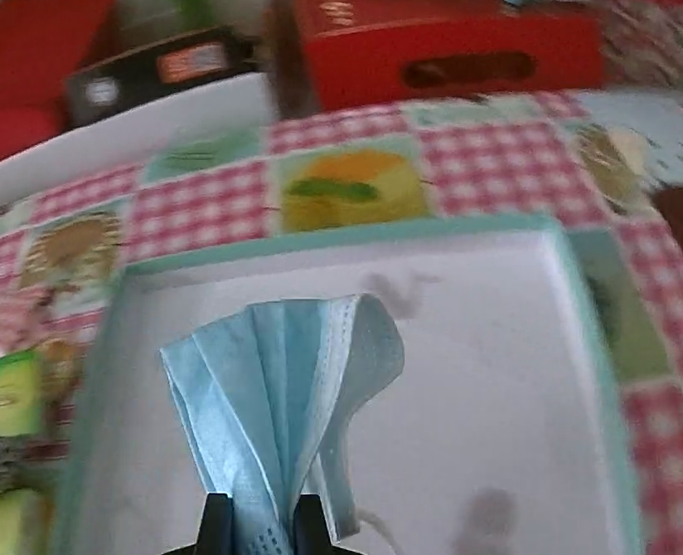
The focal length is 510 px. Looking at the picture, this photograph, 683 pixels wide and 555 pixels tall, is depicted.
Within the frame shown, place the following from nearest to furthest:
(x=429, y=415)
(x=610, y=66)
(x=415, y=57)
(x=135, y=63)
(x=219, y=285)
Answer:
(x=429, y=415), (x=219, y=285), (x=135, y=63), (x=415, y=57), (x=610, y=66)

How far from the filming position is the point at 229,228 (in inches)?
14.84

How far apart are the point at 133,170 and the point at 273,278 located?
215mm

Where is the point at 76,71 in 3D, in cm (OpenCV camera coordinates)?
(-25.5, -22.3, 44.1)

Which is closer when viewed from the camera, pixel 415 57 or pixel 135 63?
pixel 135 63

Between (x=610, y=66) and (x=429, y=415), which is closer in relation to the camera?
(x=429, y=415)

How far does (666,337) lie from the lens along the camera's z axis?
0.269 meters

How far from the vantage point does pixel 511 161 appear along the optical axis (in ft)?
1.245

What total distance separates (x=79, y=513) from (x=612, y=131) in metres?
0.492

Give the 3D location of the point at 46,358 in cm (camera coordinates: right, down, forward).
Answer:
(-20.5, 5.1, 30.9)

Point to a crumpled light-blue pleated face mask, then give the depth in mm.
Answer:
(289, 394), 134 mm

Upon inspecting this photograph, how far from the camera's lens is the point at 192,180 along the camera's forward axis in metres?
0.422

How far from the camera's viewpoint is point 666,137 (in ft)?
1.238

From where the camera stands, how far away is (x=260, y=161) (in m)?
0.420

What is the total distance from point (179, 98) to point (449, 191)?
0.278 meters

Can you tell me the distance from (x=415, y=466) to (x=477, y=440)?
0.035 m

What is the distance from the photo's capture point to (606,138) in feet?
1.264

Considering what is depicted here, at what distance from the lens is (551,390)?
0.259 meters
